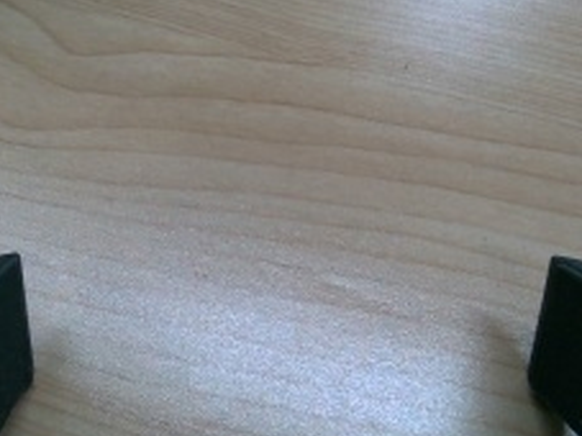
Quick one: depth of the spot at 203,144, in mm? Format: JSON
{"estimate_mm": 133}
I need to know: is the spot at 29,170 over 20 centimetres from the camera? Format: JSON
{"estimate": false}
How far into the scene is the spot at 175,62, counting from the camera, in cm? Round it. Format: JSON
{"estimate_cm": 15}
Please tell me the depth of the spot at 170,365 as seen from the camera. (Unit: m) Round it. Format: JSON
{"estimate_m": 0.10}
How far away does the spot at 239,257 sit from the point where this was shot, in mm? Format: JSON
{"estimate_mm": 117}
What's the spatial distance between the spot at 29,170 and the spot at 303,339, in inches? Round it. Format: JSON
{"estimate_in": 3}
